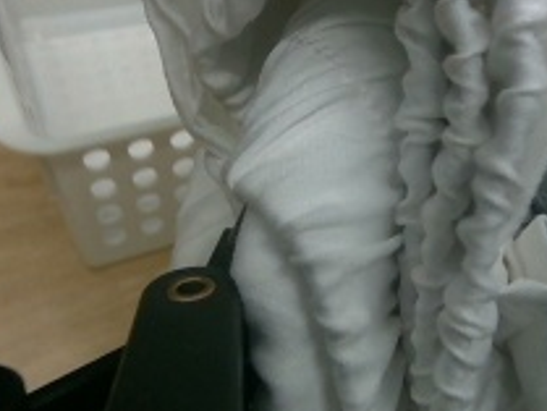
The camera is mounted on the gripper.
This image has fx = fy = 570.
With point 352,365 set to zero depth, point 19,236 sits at 187 mm.
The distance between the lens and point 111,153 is 203 mm.
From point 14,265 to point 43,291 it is 19 mm.
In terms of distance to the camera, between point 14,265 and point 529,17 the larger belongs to point 14,265.
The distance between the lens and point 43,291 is 247 mm.
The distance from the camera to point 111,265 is 256 mm.
